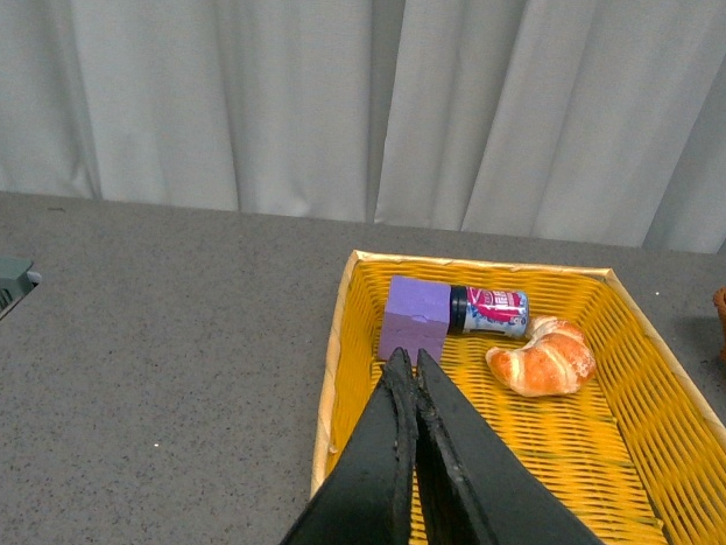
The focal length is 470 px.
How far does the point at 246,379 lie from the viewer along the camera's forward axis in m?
0.424

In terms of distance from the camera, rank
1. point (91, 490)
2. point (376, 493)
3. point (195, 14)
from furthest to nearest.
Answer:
point (195, 14)
point (91, 490)
point (376, 493)

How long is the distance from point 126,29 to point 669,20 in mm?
613

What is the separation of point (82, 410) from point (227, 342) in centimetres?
13.5

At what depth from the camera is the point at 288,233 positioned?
634 mm

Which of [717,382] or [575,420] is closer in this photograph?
[575,420]

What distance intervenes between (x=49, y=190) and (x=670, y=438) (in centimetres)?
80.4

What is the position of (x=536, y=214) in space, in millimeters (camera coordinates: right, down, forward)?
(246, -82, 659)

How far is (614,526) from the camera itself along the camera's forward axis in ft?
1.078

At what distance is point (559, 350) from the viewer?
0.403 meters

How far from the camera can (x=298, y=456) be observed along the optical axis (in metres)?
0.364

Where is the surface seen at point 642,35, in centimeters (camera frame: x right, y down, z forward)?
(31.3, -26.4, 52.0)

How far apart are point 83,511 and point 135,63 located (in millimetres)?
494

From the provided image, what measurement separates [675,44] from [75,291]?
723 millimetres

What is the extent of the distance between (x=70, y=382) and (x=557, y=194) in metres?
0.613

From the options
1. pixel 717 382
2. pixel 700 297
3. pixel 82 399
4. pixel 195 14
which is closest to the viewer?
pixel 82 399

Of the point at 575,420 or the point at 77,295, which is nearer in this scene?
the point at 575,420

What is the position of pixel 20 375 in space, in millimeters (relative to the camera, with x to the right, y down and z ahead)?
(-308, 92, 410)

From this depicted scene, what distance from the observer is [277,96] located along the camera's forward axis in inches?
23.11

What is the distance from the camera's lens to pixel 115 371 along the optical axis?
1.381 feet

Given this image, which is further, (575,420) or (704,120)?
(704,120)

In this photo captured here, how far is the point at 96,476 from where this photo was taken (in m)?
0.339

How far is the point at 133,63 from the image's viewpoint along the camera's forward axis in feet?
1.851
